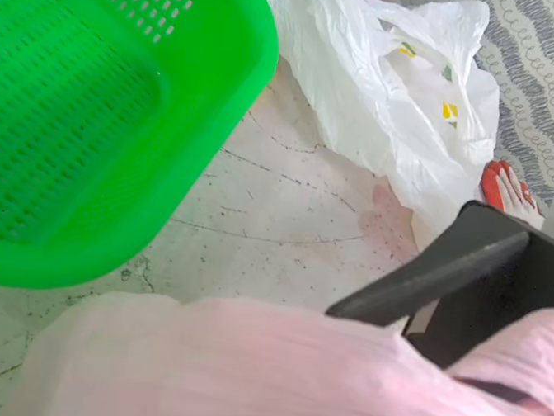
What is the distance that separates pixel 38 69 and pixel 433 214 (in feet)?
1.014

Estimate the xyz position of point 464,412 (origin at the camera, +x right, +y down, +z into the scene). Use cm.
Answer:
(3.4, 3.5, 9.5)

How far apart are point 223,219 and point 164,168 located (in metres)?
0.121

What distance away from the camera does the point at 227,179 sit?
443mm

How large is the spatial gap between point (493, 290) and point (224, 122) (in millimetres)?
208

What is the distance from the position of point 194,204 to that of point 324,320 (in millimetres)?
317

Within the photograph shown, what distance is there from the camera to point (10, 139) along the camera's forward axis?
36.4 cm

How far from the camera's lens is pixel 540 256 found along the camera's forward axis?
153 millimetres

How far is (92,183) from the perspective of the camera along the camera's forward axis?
37.9 centimetres

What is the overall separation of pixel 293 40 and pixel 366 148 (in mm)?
100

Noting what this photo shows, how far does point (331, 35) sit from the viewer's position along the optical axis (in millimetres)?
434

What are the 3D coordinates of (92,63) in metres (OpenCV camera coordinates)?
(-0.119, -0.091, 0.417)

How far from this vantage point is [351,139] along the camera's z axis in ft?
1.537

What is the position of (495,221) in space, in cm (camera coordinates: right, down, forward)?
(6.8, 0.4, 16.1)

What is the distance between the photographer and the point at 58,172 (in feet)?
1.216

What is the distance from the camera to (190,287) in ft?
1.274

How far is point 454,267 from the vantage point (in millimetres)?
137
